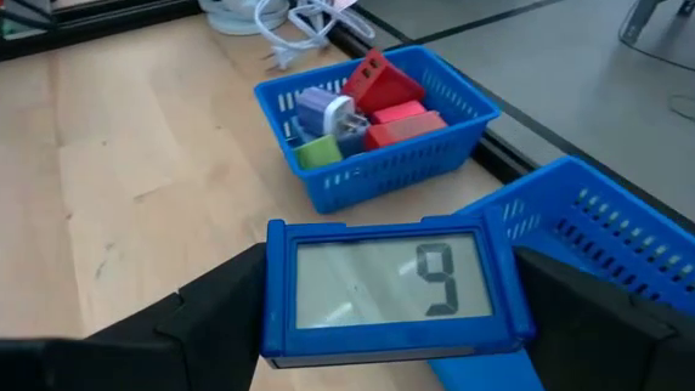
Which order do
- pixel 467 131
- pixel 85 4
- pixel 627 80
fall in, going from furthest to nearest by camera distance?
pixel 627 80 > pixel 85 4 > pixel 467 131

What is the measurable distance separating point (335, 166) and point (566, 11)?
2821 mm

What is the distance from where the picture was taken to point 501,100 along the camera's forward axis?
1.825 m

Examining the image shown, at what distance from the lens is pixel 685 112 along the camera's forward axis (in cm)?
173.9

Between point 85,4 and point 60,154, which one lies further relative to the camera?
point 85,4

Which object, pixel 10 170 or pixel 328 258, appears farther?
pixel 10 170

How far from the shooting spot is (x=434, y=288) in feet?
0.309

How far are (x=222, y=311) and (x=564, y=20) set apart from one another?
2858 mm

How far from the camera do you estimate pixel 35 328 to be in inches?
9.38

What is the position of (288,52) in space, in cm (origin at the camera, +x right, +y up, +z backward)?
(-6.2, 15.1, -41.3)

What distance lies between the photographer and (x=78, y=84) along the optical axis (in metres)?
0.420

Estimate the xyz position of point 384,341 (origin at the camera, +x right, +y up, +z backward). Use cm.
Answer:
(0.8, -3.3, -8.8)

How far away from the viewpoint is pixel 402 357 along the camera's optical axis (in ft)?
0.304

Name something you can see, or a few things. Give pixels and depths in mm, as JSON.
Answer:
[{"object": "grey display", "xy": [385, 289], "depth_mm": 95}]

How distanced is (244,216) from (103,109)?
0.707 feet

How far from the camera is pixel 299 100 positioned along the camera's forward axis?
290mm

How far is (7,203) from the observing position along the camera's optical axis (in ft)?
1.004

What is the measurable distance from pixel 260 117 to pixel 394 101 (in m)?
0.131
